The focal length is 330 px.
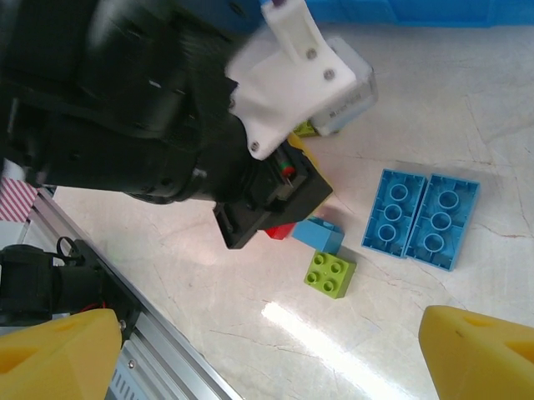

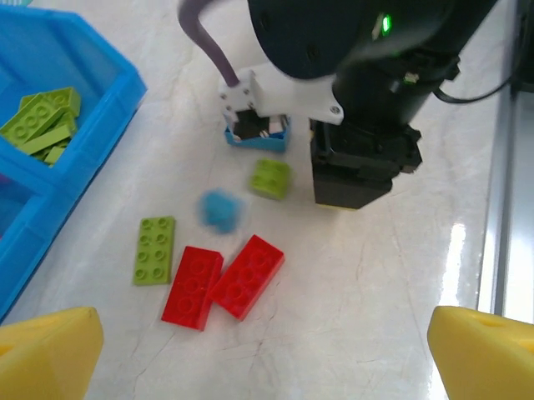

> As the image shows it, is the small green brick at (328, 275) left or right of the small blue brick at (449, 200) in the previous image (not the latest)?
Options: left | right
left
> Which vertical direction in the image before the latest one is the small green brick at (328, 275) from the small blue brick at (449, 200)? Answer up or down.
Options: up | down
down
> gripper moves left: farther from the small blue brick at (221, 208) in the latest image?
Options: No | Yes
No
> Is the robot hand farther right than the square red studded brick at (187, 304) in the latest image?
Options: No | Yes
Yes
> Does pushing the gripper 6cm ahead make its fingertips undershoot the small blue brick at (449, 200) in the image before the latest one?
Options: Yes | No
Yes
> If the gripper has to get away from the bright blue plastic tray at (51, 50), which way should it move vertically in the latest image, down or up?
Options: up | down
down
